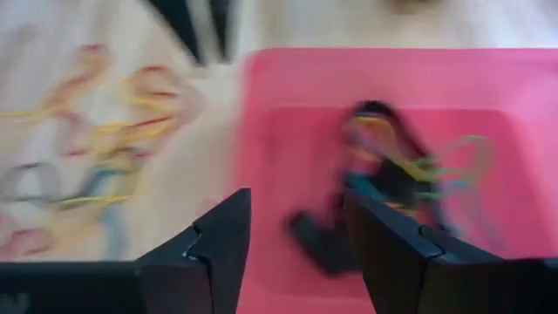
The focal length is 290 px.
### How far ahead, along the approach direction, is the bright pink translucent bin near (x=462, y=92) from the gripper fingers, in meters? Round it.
Still 0.15 m.

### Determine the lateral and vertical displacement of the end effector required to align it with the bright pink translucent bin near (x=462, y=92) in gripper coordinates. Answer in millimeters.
It's 148 mm right and 22 mm up.

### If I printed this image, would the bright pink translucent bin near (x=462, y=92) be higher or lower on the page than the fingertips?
The bright pink translucent bin near (x=462, y=92) is higher in the image.

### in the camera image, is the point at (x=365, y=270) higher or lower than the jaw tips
In the camera image, the point at (x=365, y=270) appears lower than the jaw tips.

